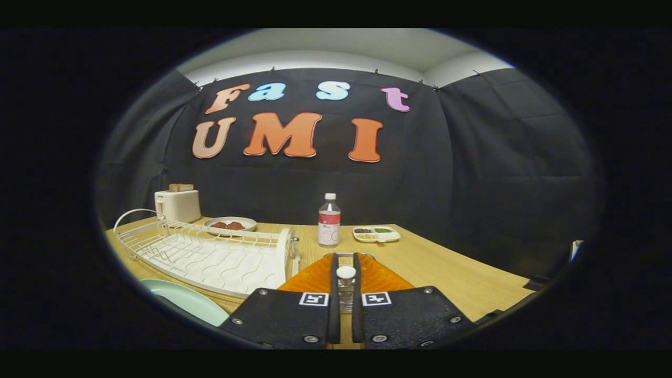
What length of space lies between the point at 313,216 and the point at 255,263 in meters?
0.439

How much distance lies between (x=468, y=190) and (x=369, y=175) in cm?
52.9

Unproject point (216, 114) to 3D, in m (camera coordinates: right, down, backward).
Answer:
(-0.662, -0.500, -0.641)

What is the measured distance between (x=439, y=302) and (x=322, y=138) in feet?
2.489

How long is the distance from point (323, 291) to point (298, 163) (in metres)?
0.693

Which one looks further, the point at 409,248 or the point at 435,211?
the point at 435,211

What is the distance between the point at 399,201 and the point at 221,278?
761 mm

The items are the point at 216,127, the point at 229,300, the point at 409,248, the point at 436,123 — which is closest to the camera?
the point at 229,300

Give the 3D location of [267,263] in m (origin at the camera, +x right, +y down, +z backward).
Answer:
(-0.157, 0.167, -0.323)

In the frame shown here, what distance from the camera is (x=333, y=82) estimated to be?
0.702 m

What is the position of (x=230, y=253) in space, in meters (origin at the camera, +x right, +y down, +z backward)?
(-0.263, 0.159, -0.328)

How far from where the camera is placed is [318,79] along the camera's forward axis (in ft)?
2.269

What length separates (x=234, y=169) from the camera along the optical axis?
2.233ft

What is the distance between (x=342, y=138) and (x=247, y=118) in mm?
480

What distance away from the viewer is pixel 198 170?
655mm

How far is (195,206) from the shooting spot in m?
0.536

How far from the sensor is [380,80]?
2.391ft

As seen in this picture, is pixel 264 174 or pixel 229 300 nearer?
pixel 229 300

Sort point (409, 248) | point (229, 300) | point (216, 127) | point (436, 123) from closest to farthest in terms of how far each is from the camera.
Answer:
point (229, 300) < point (409, 248) < point (216, 127) < point (436, 123)

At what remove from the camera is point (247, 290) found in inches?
8.18

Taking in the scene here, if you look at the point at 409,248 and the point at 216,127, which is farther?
the point at 216,127

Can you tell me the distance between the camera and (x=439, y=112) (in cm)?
77.2

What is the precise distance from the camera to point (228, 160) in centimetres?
67.3
